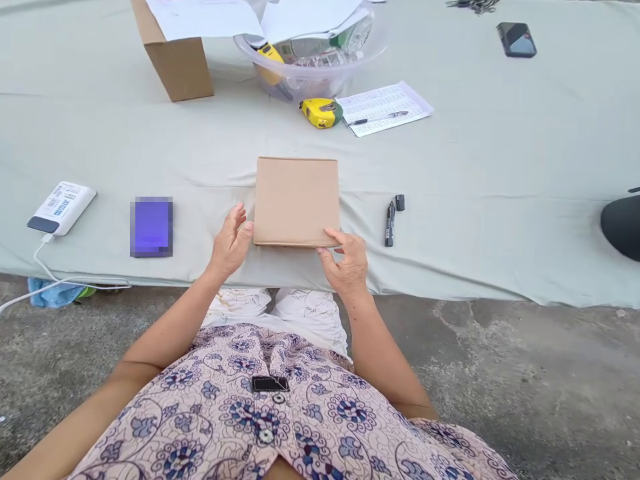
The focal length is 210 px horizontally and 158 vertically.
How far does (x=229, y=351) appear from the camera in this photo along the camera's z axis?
25.9 centimetres

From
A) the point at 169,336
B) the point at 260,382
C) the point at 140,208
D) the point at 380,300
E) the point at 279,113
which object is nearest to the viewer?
the point at 260,382

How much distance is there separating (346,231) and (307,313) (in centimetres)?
24.5

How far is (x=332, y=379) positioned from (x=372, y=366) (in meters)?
0.104

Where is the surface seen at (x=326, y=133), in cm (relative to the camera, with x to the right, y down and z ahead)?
(1.2, -34.2, 53.5)

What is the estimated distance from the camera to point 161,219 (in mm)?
373

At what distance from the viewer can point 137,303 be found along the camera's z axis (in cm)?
74.6

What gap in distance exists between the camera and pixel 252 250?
1.415 feet

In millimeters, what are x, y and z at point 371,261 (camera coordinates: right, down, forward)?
(103, 59, 496)

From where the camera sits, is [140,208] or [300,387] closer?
[300,387]

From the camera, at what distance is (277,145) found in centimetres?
50.0

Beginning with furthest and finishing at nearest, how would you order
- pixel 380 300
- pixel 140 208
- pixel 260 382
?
pixel 380 300
pixel 140 208
pixel 260 382

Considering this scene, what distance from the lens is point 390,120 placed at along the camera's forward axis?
58.0 cm

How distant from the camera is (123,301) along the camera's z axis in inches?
28.91

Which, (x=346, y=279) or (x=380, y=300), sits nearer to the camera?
(x=346, y=279)

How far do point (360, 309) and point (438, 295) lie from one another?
0.236 meters

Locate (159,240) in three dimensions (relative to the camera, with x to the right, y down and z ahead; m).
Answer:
(-0.321, 0.002, 0.371)

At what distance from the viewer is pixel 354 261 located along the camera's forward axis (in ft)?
1.164

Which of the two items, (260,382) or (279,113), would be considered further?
(279,113)

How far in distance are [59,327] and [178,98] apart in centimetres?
119.5

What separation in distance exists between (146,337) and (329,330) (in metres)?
0.333

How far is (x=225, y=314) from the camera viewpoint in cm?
40.5

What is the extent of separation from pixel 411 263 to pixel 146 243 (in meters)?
0.563
